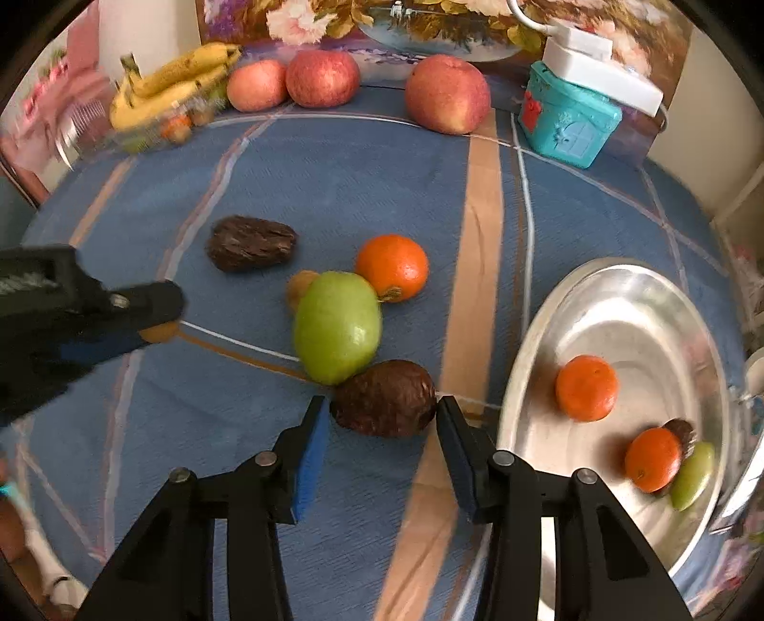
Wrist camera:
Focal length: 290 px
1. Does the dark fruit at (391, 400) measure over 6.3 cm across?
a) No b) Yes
a
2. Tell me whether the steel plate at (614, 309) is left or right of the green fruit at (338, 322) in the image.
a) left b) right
b
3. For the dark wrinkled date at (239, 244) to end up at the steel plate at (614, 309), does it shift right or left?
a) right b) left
a
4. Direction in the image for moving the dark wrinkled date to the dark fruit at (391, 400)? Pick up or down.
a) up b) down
b
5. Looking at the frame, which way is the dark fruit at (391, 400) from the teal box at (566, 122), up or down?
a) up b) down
b
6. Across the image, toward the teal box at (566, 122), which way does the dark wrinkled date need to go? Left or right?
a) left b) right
b
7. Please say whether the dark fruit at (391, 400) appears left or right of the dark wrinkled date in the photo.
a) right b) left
a
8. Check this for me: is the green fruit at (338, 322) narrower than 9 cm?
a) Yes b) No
a
